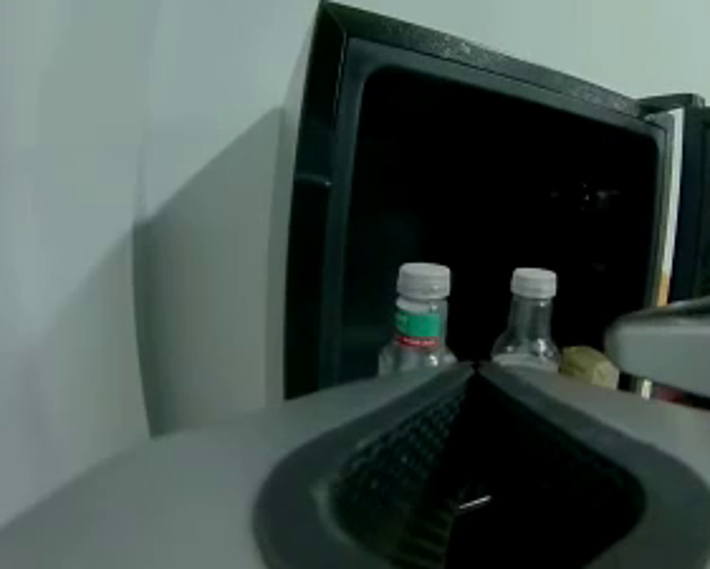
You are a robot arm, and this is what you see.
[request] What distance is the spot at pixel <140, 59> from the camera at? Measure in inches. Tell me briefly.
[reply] The spot at pixel <140, 59> sits 16.1 in from the camera.
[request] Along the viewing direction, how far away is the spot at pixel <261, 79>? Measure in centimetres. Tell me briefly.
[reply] Measured from the camera, the spot at pixel <261, 79> is 50.3 cm away.
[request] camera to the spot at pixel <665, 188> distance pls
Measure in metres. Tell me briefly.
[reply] The distance from the camera to the spot at pixel <665, 188> is 0.299 m.
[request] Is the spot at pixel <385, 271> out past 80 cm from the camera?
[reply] no
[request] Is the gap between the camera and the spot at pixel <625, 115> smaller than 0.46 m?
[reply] yes
